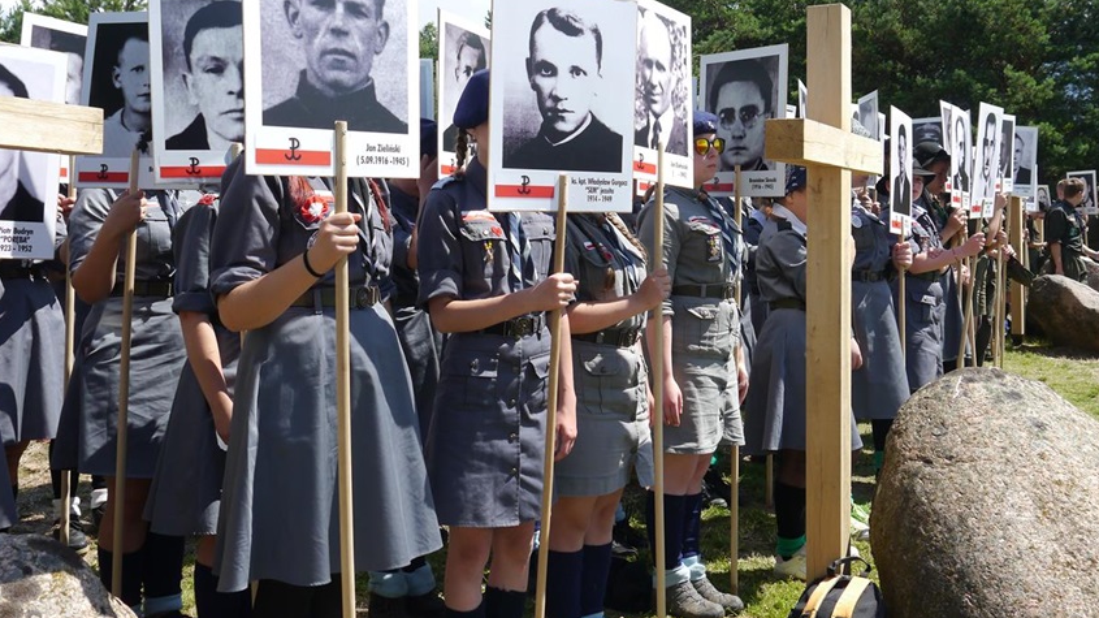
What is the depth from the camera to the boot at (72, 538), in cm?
433.0
